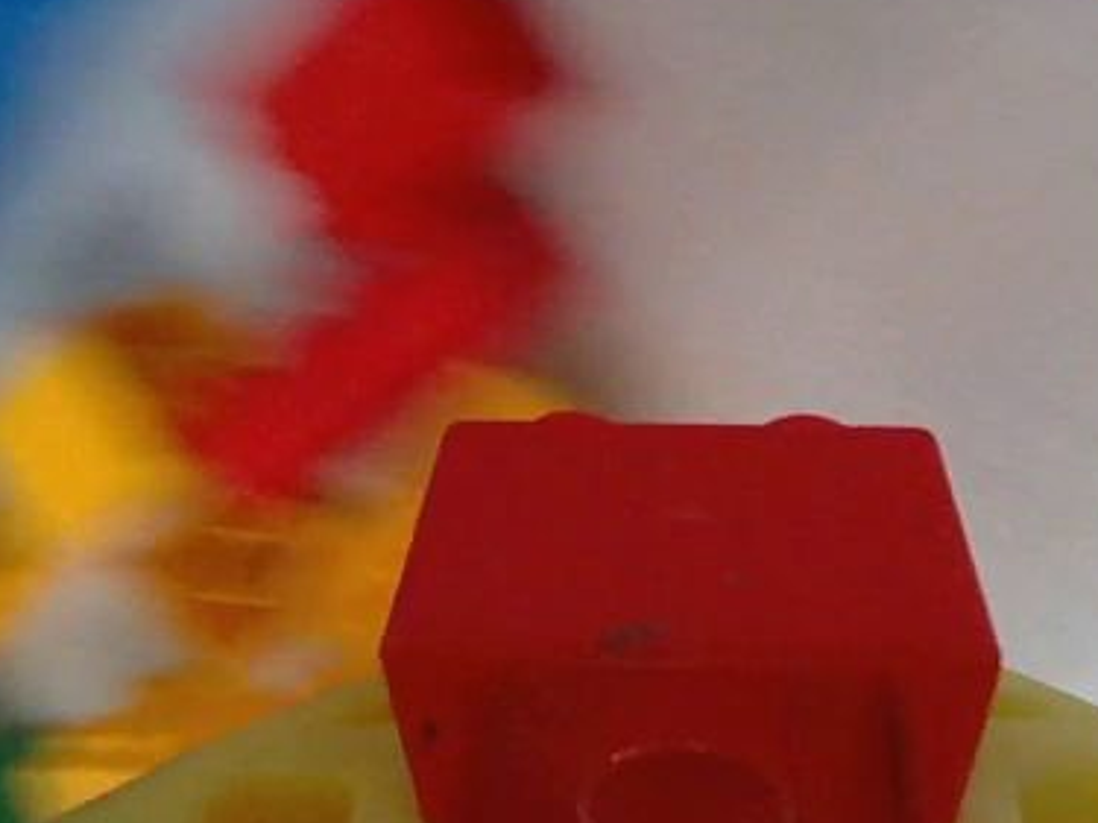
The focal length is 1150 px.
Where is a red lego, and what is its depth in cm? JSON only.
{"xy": [692, 663], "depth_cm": 5.7}
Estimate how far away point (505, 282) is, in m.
0.17
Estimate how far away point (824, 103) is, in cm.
17.0
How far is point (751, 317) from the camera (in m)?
0.18
